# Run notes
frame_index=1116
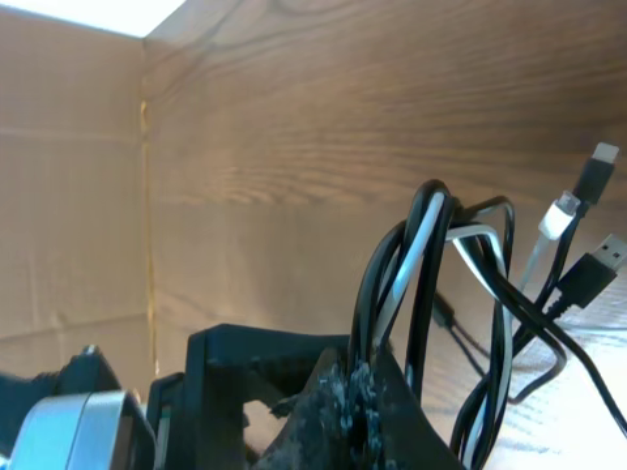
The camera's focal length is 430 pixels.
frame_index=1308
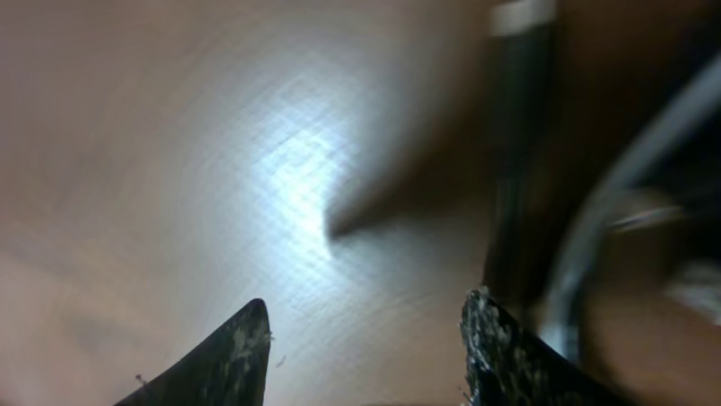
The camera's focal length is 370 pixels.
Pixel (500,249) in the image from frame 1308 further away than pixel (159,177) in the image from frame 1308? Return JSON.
{"answer": false}

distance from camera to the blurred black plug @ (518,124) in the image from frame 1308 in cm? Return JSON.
{"answer_cm": 8.2}

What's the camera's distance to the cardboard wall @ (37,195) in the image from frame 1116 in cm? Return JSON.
{"answer_cm": 86.9}

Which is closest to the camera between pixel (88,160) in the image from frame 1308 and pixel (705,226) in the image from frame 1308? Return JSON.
{"answer": "pixel (705,226) in the image from frame 1308"}

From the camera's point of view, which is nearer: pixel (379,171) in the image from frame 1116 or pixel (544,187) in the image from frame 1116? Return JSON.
{"answer": "pixel (544,187) in the image from frame 1116"}

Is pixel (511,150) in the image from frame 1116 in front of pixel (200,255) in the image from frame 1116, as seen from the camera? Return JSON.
{"answer": true}

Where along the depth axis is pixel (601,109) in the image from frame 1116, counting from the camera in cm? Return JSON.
{"answer_cm": 25.7}

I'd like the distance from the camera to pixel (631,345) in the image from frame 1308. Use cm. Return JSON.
{"answer_cm": 9.7}

